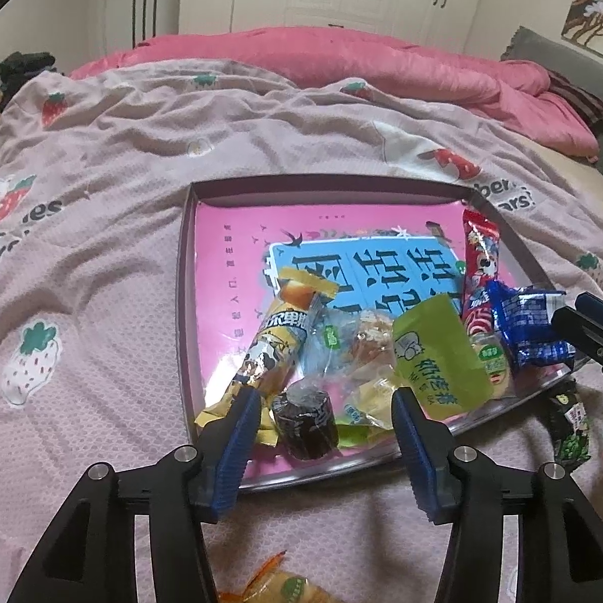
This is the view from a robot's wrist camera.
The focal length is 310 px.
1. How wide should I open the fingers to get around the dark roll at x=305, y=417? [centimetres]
2.7 centimetres
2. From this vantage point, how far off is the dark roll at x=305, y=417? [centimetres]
The dark roll at x=305, y=417 sits about 13.0 centimetres away.
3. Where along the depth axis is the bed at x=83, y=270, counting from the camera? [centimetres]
17.8 centimetres from the camera.
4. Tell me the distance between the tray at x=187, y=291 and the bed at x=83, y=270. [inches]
approx 3.8 inches
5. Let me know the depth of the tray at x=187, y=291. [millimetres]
I'd say 177 millimetres.
